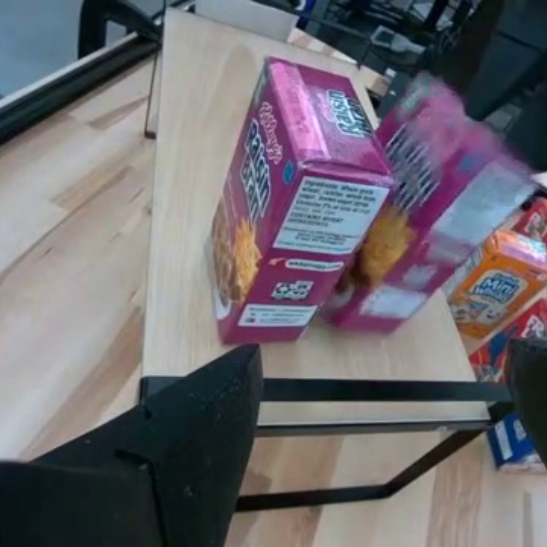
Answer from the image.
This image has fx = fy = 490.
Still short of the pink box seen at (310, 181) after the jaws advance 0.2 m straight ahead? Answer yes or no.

no

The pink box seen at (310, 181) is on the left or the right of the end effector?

It's left for the pink box seen at (310, 181).

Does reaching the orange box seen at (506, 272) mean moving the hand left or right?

Looks like right.

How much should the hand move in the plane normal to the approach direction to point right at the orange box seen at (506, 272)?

Move 0.154 m to the right and 0.103 m down.

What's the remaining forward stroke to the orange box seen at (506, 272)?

Close to 0.356 m.

